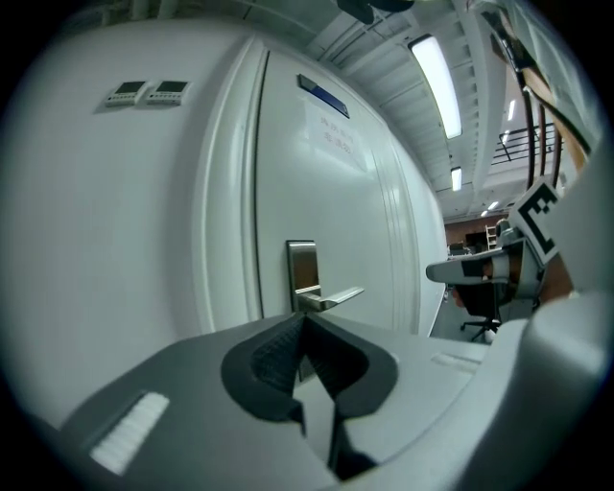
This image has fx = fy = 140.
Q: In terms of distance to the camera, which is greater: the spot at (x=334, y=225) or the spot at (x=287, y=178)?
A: The spot at (x=334, y=225)
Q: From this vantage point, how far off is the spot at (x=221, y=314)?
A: 18.8 cm
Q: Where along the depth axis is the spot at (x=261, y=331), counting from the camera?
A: 7.5 cm
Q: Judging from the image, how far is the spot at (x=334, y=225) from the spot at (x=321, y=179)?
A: 12.6 cm
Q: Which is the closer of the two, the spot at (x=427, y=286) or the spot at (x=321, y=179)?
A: The spot at (x=321, y=179)
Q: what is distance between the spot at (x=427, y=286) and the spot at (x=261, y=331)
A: 150.7 cm
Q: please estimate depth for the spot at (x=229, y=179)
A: 22.1 cm
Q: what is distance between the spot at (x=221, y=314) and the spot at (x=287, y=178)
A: 28.6 cm
